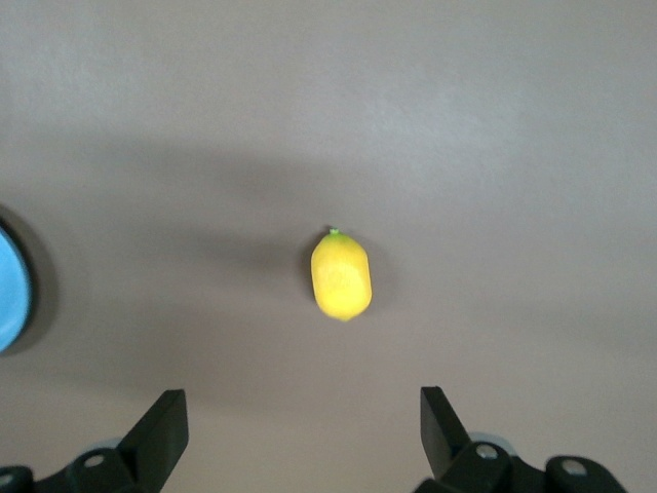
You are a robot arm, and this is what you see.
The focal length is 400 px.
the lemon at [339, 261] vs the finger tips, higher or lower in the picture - Higher.
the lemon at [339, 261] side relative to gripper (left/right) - Right.
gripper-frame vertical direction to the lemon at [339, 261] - Up.
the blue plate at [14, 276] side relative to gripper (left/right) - Left.
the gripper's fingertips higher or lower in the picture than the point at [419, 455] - Higher.
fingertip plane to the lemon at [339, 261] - 20.8 centimetres.
